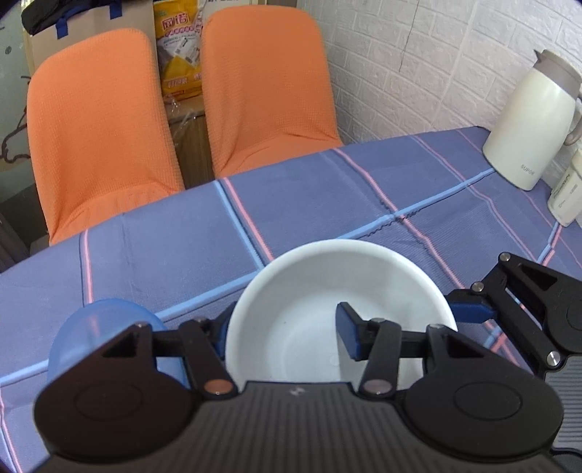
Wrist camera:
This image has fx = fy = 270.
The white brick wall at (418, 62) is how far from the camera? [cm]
~54.5 cm

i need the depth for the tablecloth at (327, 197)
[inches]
~10.6 in

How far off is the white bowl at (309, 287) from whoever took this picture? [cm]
~14.2 cm

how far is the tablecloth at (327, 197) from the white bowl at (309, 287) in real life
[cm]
~14.6 cm

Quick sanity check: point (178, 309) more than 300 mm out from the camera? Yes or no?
no

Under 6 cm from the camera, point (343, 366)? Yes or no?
no

